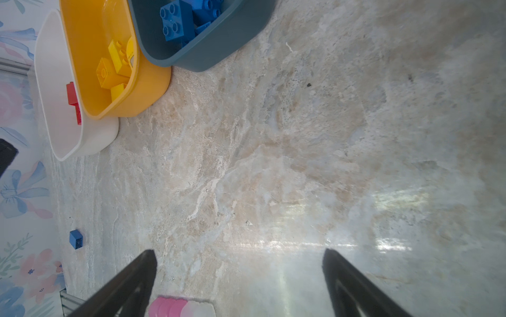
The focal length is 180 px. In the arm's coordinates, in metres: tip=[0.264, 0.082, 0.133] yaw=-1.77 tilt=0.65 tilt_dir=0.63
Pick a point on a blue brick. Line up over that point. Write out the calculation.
Blue brick: at (176, 14)
Where the gripper would land: (290, 200)
Offset right in the image ≈ -0.113 m
Offset up in the image ≈ 0.196 m
Image right, in the arm's axes = (cos(yaw), sin(yaw)) = (cos(-1.77), sin(-1.77)) = (-0.198, -0.980)
Image up, in the arm's axes = (-sin(yaw), cos(yaw)) = (0.980, -0.198)
Move = offset right × image right + offset up × image up = -0.113 × (-0.198, -0.980) + 0.196 × (0.980, -0.198) = (0.214, 0.072) m
Target = tip + move = (0.264, 0.082) + (0.214, 0.072) = (0.478, 0.154) m
Length of the move = √(0.214² + 0.072²) = 0.226 m
Lined up already (within 0.02 m)? 0.226 ≥ 0.02, so no
